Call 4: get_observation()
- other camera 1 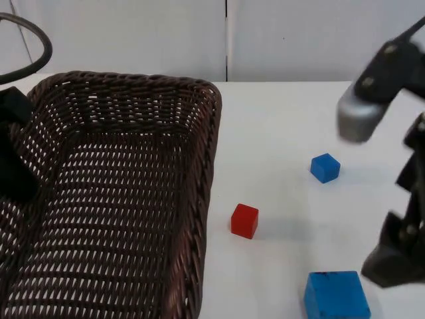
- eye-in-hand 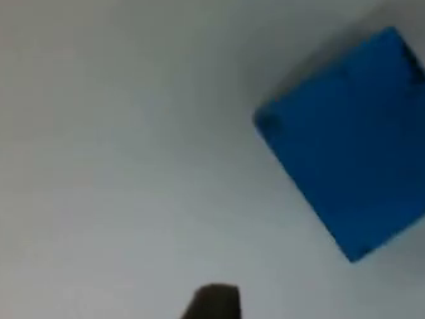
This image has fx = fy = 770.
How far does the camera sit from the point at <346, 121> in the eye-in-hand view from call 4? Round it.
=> 21cm.
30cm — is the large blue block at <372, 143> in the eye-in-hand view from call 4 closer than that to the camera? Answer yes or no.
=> Yes.
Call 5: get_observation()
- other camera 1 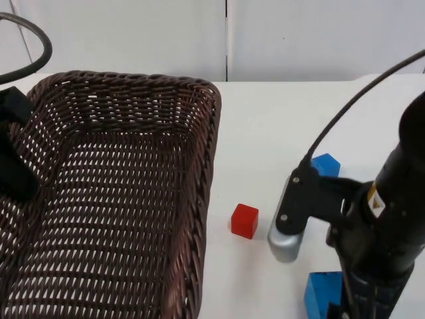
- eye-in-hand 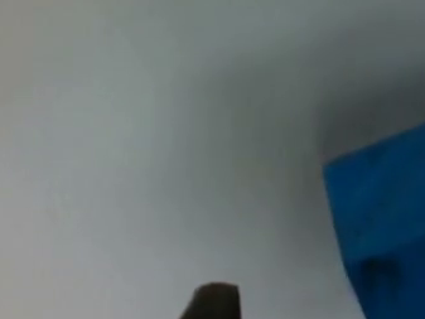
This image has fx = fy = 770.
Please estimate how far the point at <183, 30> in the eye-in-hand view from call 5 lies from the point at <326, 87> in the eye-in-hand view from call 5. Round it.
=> 3cm.
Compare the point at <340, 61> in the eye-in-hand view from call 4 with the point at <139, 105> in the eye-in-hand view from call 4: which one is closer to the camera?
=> The point at <340, 61> in the eye-in-hand view from call 4.
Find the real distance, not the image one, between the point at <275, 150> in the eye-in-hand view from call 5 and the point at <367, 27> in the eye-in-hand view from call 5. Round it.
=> 3cm.
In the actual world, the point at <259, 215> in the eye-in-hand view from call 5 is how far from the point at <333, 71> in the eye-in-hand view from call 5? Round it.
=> 3cm.
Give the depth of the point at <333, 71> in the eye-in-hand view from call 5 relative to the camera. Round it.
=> 15cm.
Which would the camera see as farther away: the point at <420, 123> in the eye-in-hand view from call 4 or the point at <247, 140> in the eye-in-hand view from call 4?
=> The point at <247, 140> in the eye-in-hand view from call 4.
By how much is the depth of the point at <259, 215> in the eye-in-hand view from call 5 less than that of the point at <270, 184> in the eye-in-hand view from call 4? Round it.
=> 11cm.
